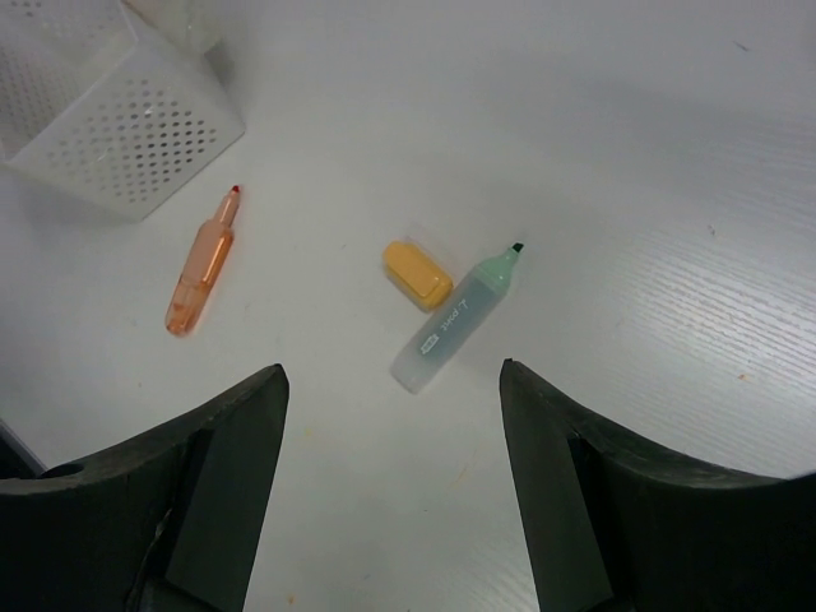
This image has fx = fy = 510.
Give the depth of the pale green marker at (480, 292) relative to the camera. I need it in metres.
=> around 0.288 m
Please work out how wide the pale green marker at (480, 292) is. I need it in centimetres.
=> around 2.2 cm
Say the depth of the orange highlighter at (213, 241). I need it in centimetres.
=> around 36.2 cm
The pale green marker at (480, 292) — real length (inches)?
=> around 4.2 in
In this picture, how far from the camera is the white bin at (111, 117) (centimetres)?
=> around 32.2 cm
